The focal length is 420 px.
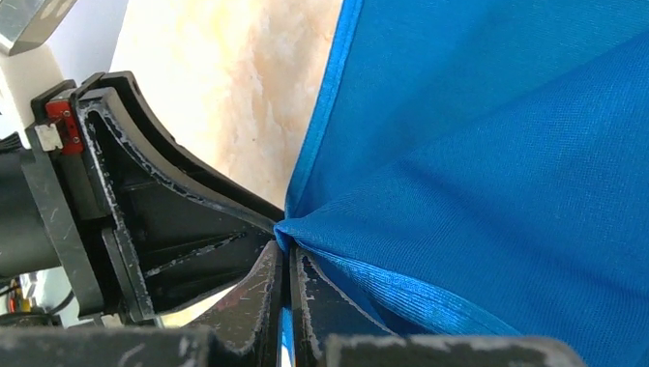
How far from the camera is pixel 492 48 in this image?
0.514 feet

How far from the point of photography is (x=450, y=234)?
14.1cm

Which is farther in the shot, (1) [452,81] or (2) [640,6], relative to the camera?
(1) [452,81]

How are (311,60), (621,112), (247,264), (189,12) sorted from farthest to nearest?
1. (189,12)
2. (311,60)
3. (247,264)
4. (621,112)

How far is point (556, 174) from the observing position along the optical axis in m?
0.135

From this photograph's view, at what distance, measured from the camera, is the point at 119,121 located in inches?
5.83

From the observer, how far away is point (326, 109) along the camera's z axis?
0.686ft

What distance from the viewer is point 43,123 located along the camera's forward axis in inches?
5.55

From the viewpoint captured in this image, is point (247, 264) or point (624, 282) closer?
point (624, 282)

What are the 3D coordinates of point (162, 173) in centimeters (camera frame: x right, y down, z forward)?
(-6.4, -0.4, 16.0)

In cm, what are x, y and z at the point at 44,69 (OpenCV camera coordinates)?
(-11.0, -4.5, 15.8)

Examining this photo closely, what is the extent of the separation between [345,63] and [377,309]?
0.120 metres

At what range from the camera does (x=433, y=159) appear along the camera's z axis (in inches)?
6.27

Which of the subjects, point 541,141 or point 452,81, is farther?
point 452,81

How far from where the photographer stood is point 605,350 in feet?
0.403

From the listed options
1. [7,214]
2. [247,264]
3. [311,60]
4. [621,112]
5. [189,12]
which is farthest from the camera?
[189,12]

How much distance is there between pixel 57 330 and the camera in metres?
0.033

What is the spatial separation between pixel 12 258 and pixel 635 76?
225 millimetres

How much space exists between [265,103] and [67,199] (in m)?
0.127

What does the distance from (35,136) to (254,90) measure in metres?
0.136

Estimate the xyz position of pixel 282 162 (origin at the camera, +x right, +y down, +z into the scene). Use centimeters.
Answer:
(-2.4, -1.2, 24.1)

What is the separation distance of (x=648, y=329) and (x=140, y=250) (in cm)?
17.8
